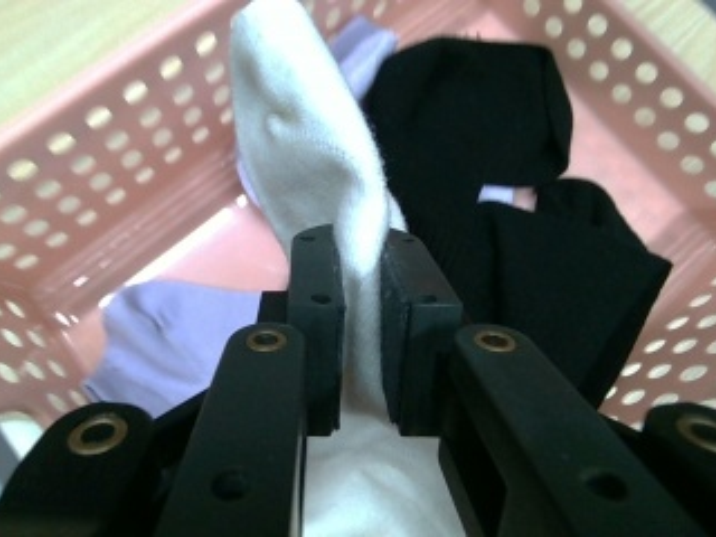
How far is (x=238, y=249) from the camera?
22.0 cm

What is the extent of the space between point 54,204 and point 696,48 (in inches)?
12.78

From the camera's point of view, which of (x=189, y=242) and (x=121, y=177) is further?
(x=189, y=242)

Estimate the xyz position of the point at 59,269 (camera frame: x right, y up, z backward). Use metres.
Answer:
(-0.133, 0.000, -0.206)

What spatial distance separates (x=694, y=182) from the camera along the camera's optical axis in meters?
0.236

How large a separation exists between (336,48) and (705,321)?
19.2 centimetres

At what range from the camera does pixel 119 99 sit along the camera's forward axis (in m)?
0.158

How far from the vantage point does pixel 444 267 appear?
19.9 cm

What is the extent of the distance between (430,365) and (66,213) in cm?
16.7

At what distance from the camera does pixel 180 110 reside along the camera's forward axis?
7.29 inches

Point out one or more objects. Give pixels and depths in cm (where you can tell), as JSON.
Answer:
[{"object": "lilac sock", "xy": [159, 336], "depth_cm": 20.0}, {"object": "white sock", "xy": [314, 144]}]

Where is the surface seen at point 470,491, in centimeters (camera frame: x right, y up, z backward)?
(1.7, -3.3, -7.3)

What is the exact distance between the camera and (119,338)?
198 mm

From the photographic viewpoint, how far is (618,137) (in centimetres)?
25.0

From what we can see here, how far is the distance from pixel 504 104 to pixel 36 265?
22.3 centimetres

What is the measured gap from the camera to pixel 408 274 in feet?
0.303

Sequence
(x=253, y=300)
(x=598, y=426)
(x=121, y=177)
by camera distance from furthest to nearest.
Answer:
(x=253, y=300) → (x=121, y=177) → (x=598, y=426)

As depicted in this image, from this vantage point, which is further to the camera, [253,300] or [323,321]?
[253,300]
